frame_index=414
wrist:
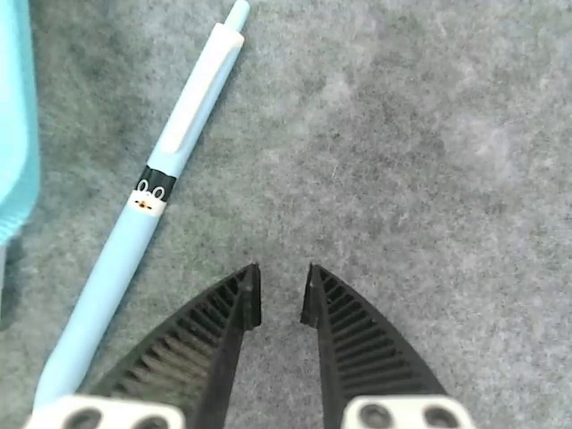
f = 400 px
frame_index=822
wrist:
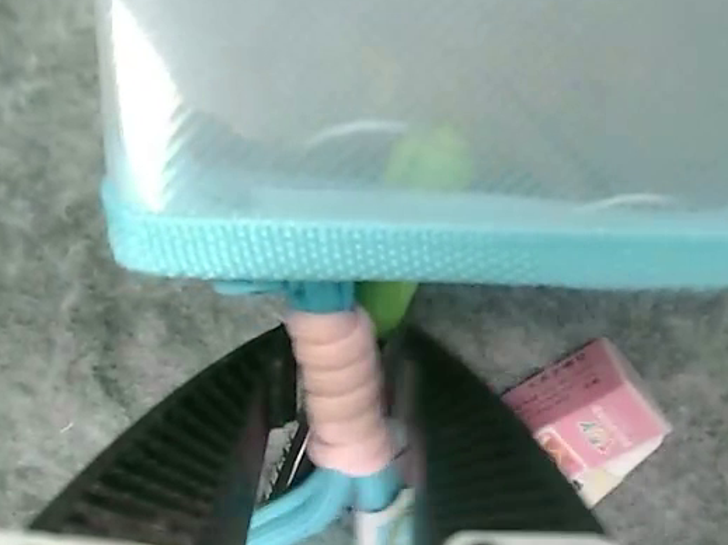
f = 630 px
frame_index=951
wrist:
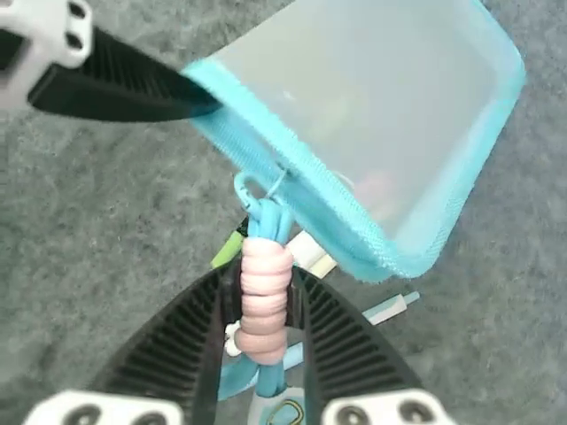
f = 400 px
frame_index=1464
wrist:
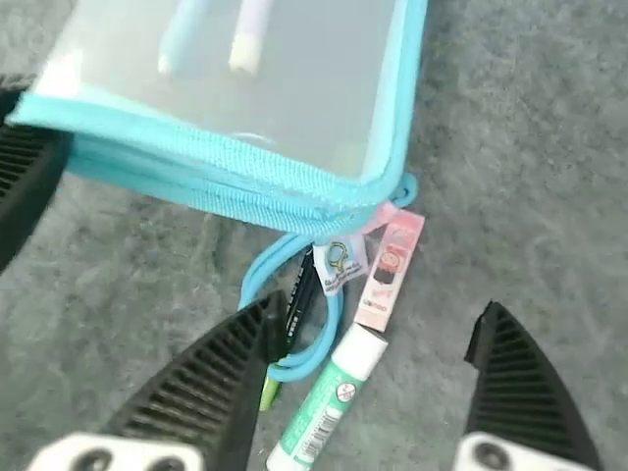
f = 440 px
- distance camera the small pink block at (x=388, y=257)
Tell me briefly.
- Around 8.6 inches.
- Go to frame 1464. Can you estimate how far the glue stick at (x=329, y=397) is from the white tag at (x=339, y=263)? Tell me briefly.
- Straight line: 2.5 inches.
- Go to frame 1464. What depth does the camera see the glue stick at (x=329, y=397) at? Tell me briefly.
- About 8.2 inches from the camera.
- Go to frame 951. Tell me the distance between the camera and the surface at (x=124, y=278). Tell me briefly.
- Roughly 9.5 inches from the viewpoint.
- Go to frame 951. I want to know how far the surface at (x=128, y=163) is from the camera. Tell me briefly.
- 9.6 inches from the camera.
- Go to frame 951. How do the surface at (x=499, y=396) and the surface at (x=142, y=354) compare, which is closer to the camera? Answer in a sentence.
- The surface at (x=142, y=354) is nearer.
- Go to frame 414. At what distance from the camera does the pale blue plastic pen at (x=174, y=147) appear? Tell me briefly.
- About 4.9 inches from the camera.
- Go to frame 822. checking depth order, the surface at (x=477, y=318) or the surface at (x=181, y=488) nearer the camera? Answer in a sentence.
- The surface at (x=181, y=488) is in front.
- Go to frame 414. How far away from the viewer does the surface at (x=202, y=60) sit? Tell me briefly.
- Roughly 5.1 inches.
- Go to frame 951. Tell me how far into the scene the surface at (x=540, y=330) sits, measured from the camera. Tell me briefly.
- Roughly 11.2 inches.
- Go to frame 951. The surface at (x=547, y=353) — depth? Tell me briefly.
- Depth: 11.2 inches.
